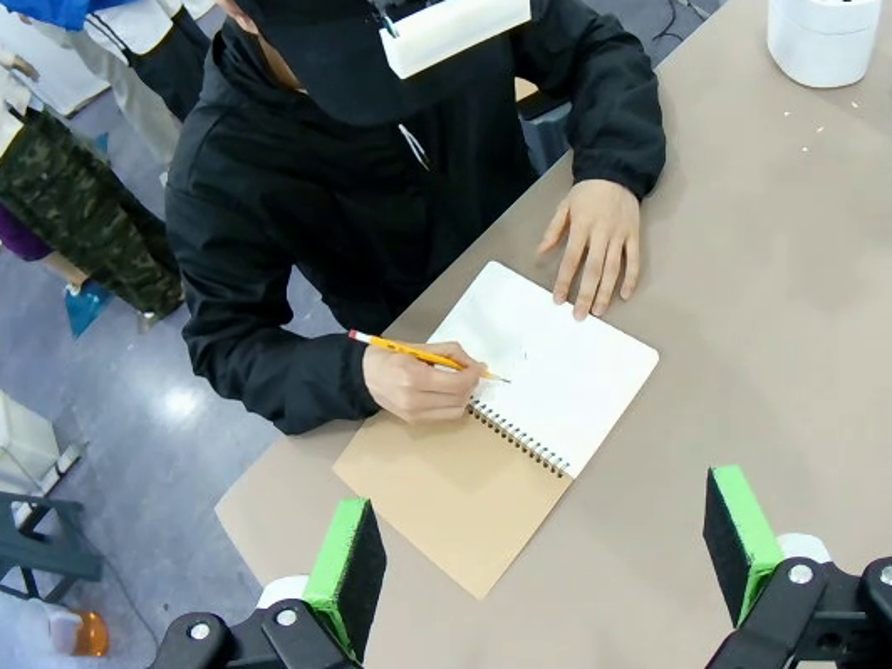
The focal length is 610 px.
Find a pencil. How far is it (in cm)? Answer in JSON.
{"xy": [425, 356], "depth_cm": 54.9}
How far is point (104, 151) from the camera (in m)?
2.54
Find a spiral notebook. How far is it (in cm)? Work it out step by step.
Position in the image: (468, 487)
Endpoints: (405, 537), (572, 318)
Size in the image = √((572 − 405)² + (537 − 318)²) = 275 px
True size ≈ 26.9 cm
Depth = focal length × true size / size in the image = 610 × 26.9 / 275 = 59.7 cm
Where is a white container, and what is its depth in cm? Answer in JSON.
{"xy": [822, 42], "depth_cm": 57.5}
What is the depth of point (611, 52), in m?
0.67
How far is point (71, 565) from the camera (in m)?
1.47
